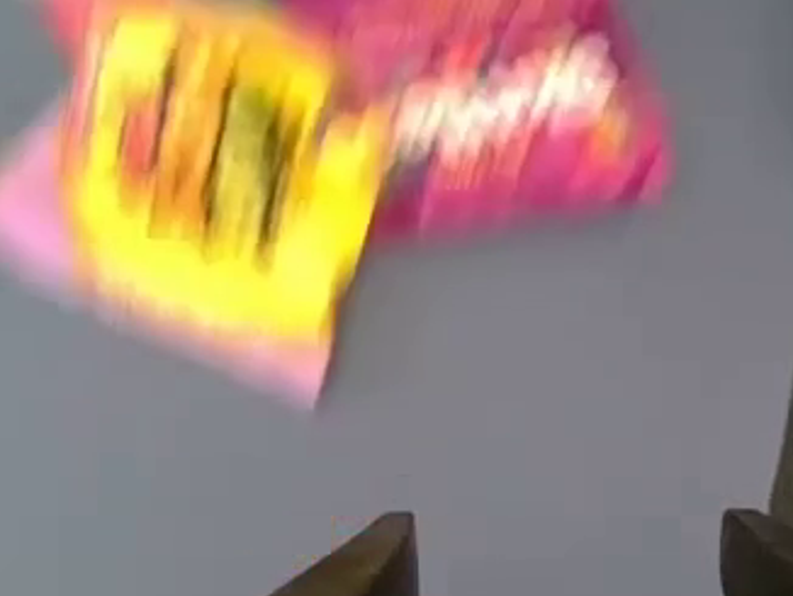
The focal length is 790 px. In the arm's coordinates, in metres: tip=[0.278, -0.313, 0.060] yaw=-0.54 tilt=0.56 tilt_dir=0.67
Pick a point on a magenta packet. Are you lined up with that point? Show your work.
Magenta packet: pixel (490, 52)
Where the gripper would land: (480, 554)
Offset right in the image ≈ 0.001 m
Offset up in the image ≈ 0.113 m
Image right, in the arm's axes = (cos(yaw), sin(yaw)) = (cos(-0.54), sin(-0.54)) = (0.858, -0.514)
Image up, in the arm's axes = (-sin(yaw), cos(yaw)) = (0.514, 0.858)
Move = offset right × image right + offset up × image up = 0.001 × (0.858, -0.514) + 0.113 × (0.514, 0.858) = (0.059, 0.096) m
Goal = tip + move = (0.278, -0.313) + (0.059, 0.096) = (0.337, -0.217) m
Length of the move = √(0.059² + 0.096²) = 0.113 m
Lined up (within 0.02 m)? 0.113 ≥ 0.02, so no
